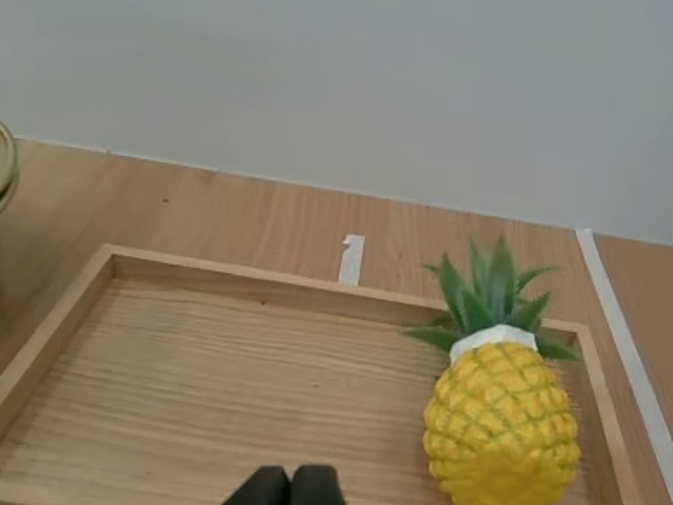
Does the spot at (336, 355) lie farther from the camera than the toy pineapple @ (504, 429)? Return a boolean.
True

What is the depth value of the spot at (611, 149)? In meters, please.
0.458 meters

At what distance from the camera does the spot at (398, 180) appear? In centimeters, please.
48.9 centimeters

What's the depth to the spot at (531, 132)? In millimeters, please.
458 millimeters

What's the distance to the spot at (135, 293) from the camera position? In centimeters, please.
35.1 centimeters

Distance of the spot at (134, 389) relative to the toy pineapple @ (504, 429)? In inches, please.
6.4 inches

